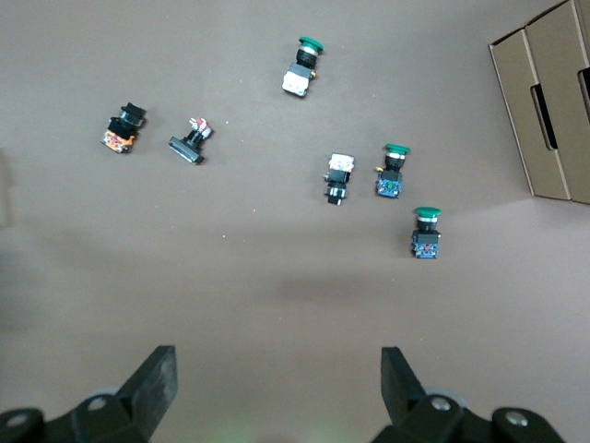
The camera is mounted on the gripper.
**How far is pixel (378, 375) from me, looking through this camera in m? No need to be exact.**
0.62

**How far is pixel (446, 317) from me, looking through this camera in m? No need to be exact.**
0.60

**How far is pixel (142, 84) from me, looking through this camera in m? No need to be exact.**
0.56

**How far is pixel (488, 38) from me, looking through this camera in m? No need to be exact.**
0.52

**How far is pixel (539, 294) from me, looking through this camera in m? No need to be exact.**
0.59

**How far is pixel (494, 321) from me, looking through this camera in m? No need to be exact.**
0.60

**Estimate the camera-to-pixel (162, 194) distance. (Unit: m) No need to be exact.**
0.59

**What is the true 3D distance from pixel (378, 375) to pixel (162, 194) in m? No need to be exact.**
0.48

